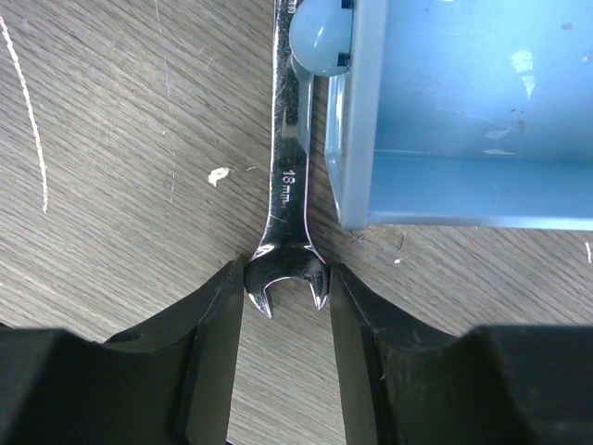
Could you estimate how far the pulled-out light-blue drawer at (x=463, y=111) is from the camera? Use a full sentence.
The pulled-out light-blue drawer at (x=463, y=111) sits 127 mm from the camera.
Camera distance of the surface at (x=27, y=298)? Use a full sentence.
The surface at (x=27, y=298) has a depth from the camera of 159 mm.
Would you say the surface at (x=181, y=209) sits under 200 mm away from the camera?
yes
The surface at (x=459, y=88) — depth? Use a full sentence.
The estimated depth of the surface at (x=459, y=88) from the camera is 124 mm.
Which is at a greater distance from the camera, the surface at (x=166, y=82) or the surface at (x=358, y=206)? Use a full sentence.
Of the surface at (x=166, y=82) and the surface at (x=358, y=206), the one with the larger depth is the surface at (x=166, y=82).
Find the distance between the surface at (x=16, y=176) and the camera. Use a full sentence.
Looking through the camera, the surface at (x=16, y=176) is about 140 mm away.
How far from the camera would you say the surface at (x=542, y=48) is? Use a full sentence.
The camera is separated from the surface at (x=542, y=48) by 121 mm.
